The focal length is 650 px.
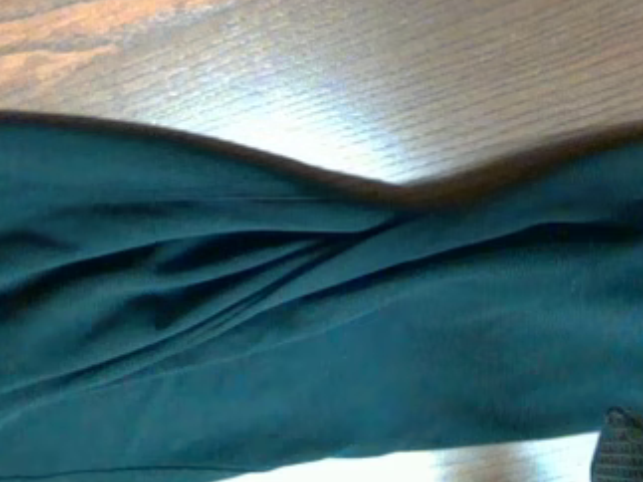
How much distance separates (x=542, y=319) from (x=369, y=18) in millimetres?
170

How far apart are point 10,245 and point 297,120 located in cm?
16.5

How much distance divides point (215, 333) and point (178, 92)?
12.2cm

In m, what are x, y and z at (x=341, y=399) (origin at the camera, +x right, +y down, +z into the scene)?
(0.010, 0.087, 0.362)

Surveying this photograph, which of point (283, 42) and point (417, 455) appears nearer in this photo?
point (283, 42)

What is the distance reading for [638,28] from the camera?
0.279m

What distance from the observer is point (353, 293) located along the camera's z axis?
316mm

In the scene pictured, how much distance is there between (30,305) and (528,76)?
27.2 cm

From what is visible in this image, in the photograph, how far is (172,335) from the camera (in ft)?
1.073

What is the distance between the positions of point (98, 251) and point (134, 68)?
0.093 metres

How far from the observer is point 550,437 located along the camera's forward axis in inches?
14.37

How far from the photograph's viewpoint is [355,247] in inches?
12.09

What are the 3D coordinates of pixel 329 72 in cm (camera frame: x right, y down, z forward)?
(0.3, -7.7, 29.3)

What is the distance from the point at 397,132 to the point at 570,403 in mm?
175

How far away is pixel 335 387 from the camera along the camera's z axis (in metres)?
0.359

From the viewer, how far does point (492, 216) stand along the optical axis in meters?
0.301

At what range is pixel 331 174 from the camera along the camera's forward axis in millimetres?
313

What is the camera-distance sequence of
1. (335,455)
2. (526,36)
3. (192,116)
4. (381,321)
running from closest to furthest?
1. (526,36)
2. (192,116)
3. (381,321)
4. (335,455)

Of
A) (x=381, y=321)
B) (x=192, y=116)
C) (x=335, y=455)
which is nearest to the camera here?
(x=192, y=116)

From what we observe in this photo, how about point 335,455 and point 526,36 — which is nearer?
point 526,36

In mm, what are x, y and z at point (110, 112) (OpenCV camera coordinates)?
(-103, -62, 305)

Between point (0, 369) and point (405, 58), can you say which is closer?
point (405, 58)

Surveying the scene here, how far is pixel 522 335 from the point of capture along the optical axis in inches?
13.38
